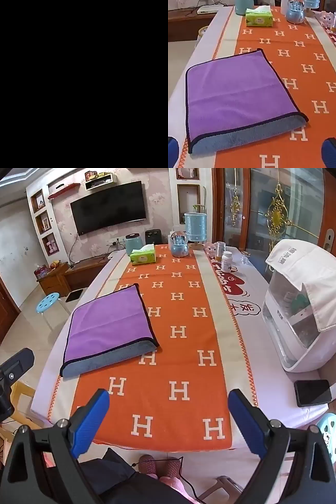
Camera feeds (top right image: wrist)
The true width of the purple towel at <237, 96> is 0.30m.
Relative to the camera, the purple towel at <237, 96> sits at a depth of 0.49m.
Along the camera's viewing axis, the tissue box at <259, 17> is 0.80m out.
